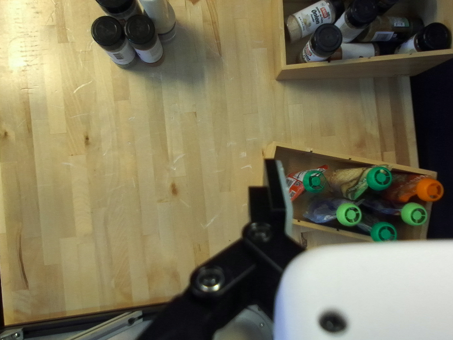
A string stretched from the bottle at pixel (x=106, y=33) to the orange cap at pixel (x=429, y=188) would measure 50.5 cm.
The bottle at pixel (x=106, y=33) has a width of 3.7 cm.
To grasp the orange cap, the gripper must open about 3.6 cm.
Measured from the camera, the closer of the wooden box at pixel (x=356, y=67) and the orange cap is the orange cap.
